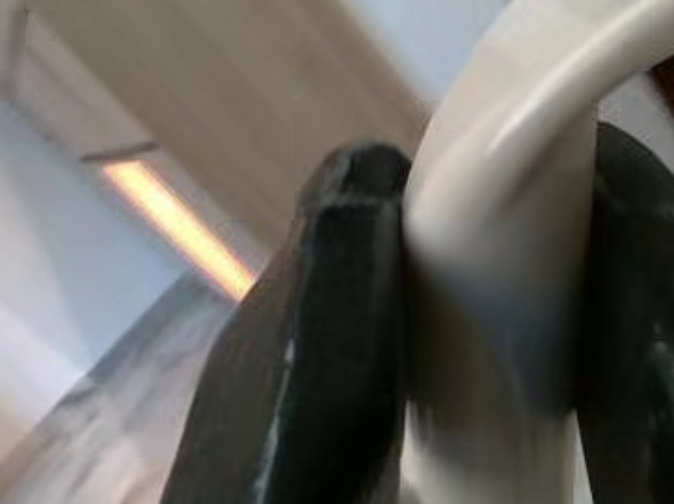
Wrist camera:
the spot at pixel (458,179) camera distance	6.7cm.
front-most of the spot at pixel (544,129), the spot at pixel (481,411)	The spot at pixel (544,129).
the spot at pixel (479,384) camera distance	7.9cm.
the spot at pixel (486,344) depth	7.5cm.
point-to-point distance the spot at pixel (544,129)–the spot at pixel (458,179)	0.9cm.
the spot at pixel (496,423) distance from lens	8.3cm.
